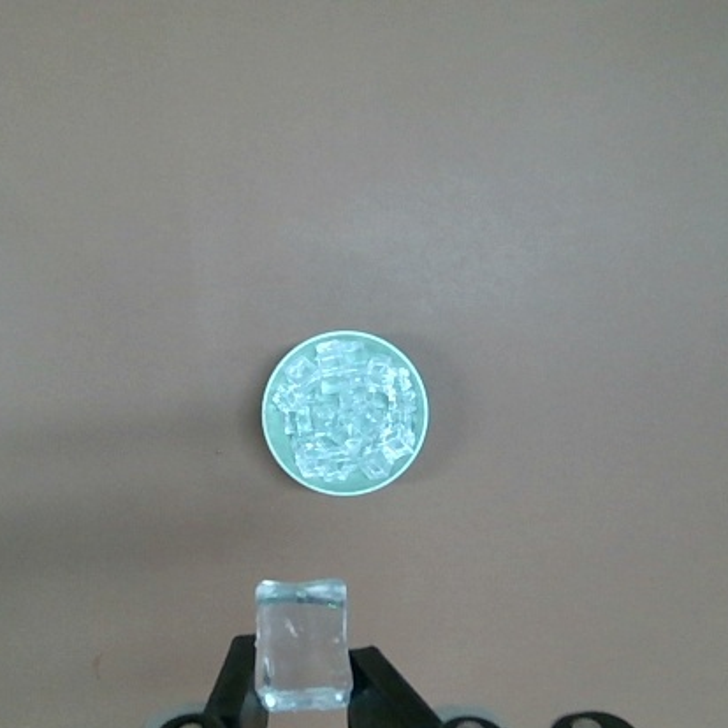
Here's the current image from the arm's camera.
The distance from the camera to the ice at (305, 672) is 5.5 in.
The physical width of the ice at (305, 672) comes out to 0.7 in.
